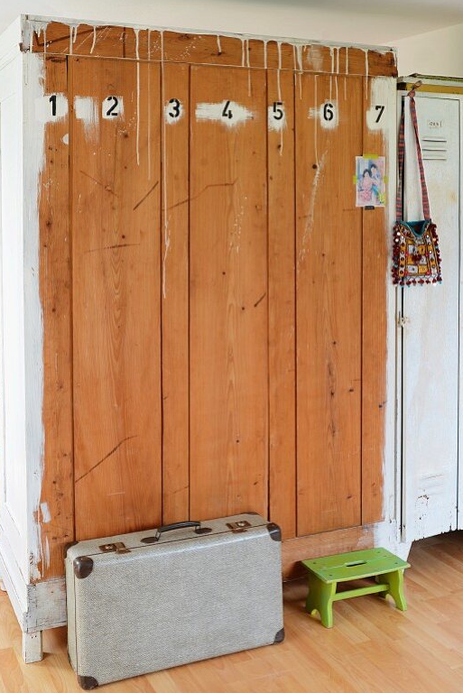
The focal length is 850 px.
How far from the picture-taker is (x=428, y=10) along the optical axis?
375 cm

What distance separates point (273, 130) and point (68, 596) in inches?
72.3

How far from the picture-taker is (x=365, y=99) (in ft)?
10.9

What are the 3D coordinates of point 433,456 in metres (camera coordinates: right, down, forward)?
(0.87, 0.47, 3.68)

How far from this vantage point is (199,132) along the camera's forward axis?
308 centimetres

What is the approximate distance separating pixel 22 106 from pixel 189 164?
2.05 feet

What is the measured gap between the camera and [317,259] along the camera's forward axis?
3.34 metres

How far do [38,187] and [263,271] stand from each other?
90cm

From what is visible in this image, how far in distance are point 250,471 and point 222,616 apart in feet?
1.84

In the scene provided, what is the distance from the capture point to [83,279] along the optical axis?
2.97 metres

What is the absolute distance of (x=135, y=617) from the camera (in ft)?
9.48

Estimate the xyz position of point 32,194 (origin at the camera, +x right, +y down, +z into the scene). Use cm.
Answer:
(-67, -51, 285)

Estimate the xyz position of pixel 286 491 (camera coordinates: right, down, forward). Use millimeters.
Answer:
(218, 571, 3406)

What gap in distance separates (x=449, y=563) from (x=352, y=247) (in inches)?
59.5

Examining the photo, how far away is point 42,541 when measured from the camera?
3.01 meters

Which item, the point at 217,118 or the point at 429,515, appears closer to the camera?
the point at 217,118

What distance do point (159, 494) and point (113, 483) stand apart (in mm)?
189

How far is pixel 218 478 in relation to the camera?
328 cm

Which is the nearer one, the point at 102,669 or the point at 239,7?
the point at 102,669

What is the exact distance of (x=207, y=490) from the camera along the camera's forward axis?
327 cm

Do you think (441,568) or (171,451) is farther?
(441,568)
